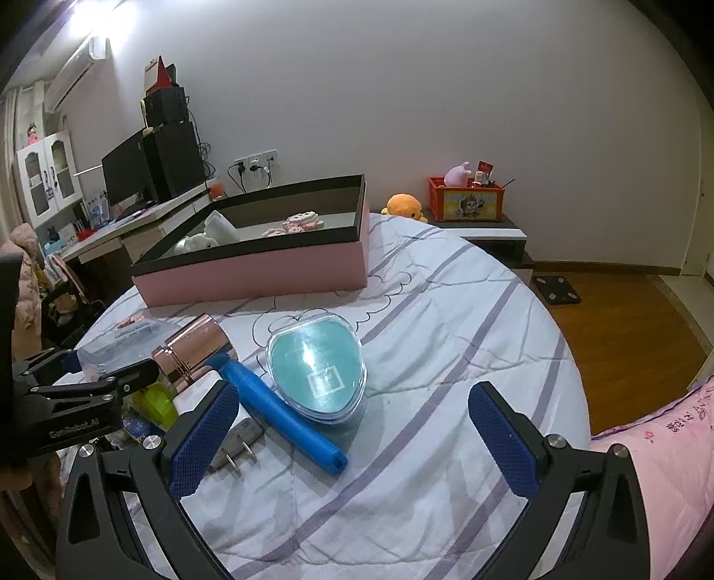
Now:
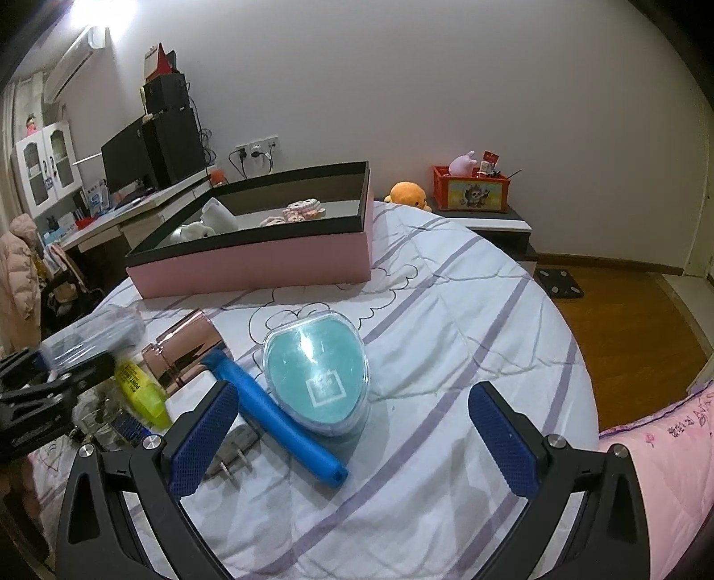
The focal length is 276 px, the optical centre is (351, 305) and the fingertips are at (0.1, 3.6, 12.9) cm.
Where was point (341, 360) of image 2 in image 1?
[339, 356]
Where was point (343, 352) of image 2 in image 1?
[341, 349]
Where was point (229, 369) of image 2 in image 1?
[234, 369]
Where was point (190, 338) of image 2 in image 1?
[198, 340]
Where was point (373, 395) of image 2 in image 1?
[370, 390]
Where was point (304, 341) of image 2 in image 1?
[305, 340]
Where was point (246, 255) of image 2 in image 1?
[248, 265]
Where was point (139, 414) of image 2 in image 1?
[147, 413]
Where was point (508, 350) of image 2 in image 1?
[496, 347]
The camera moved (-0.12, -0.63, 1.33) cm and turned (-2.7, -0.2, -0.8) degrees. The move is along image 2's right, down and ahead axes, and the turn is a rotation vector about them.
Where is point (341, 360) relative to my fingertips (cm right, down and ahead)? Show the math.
Same point in image 1: (339, 356)
Lens distortion: small
Corrected for the turn = (339, 356) rotated by (2.7, 0.2, 0.8) degrees = (339, 342)
Disparity in y = 342 − 360 = -18 px
Pixels from centre = 342 − 305 = 37 px
Depth = (focal length × move down − pixels from centre × move ahead) / disparity = (276 × (-0.63) − 37 × 1.33) / (-18) = (-173.88 − 49.21) / (-18) = -223.09 / (-18) = 12.4 cm
Right of the camera = (x − centre x) × depth / focal length = (341 − 351) × 12.4 / 276 = -0.4 cm
Down from the camera = (y − centre y) × depth / focal length = (360 − 305) × 12.4 / 276 = 2.5 cm
From the fingertips = (right, down, depth) − fingertips = (-0.4, 2.5, 12.4) − (0.1, 3.6, 12.9) = (-0.5, -1.1, -0.5) cm
Between the fingers? maybe
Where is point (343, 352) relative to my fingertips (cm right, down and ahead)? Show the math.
Same point in image 1: (341, 349)
Lens distortion: small
Corrected for the turn = (341, 349) rotated by (2.7, 0.2, 0.8) degrees = (342, 336)
Disparity in y = 336 − 352 = -16 px
Pixels from centre = 336 − 305 = 31 px
Depth = (focal length × move down − pixels from centre × move ahead) / disparity = (276 × (-0.63) − 31 × 1.33) / (-16) = (-173.88 − 41.23) / (-16) = -215.11 / (-16) = 13.4 cm
Right of the camera = (x − centre x) × depth / focal length = (343 − 351) × 13.4 / 276 = -0.4 cm
Down from the camera = (y − centre y) × depth / focal length = (352 − 305) × 13.4 / 276 = 2.3 cm
From the fingertips = (right, down, depth) − fingertips = (-0.4, 2.3, 13.4) − (0.1, 3.6, 12.9) = (-0.5, -1.3, 0.5) cm
Between the fingers? maybe
